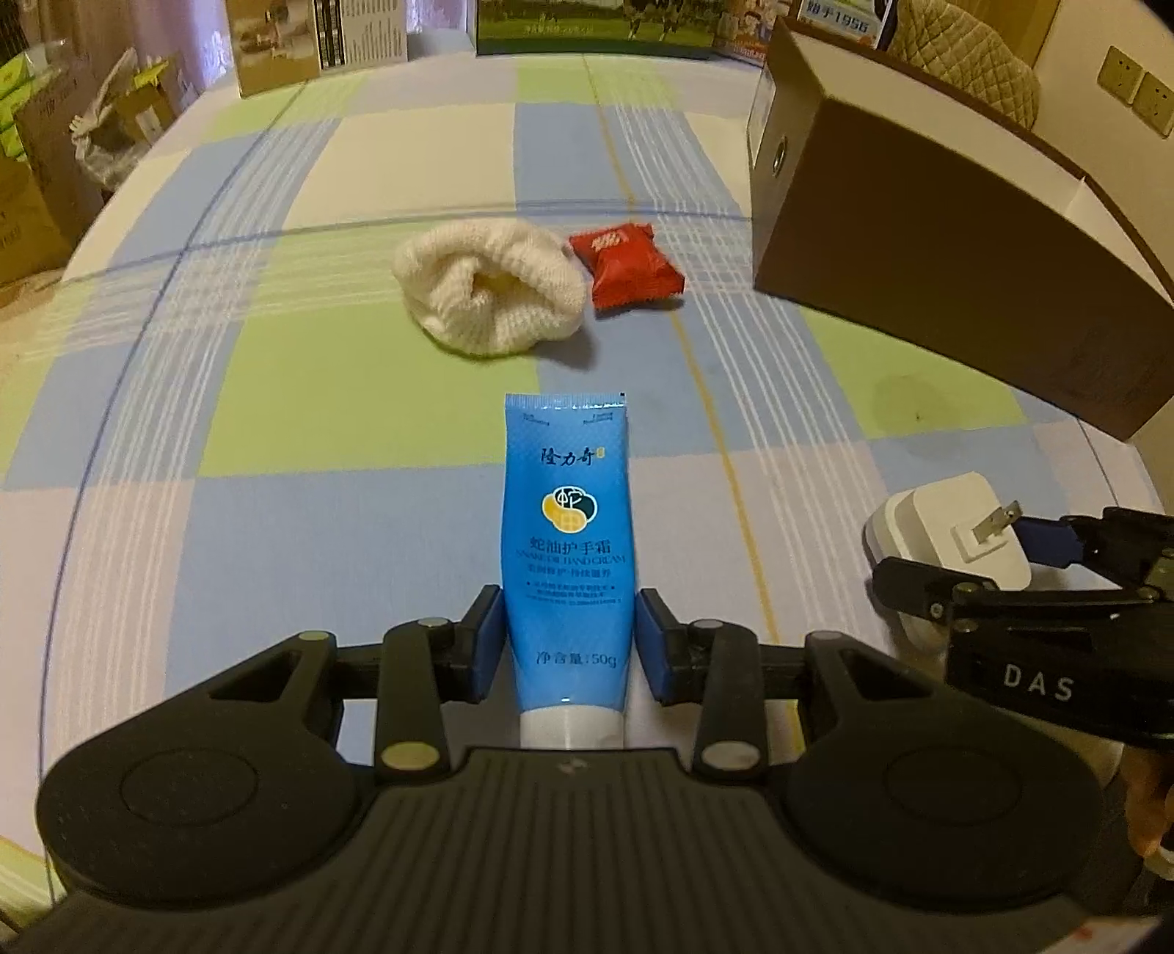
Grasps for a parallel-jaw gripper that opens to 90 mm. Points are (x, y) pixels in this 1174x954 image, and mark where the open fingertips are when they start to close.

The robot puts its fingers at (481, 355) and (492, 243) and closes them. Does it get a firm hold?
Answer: Yes

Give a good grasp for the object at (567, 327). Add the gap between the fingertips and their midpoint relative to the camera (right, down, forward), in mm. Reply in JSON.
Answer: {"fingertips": [[388, 286], [594, 305]], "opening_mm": 90, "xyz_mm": [-36, -74, 222]}

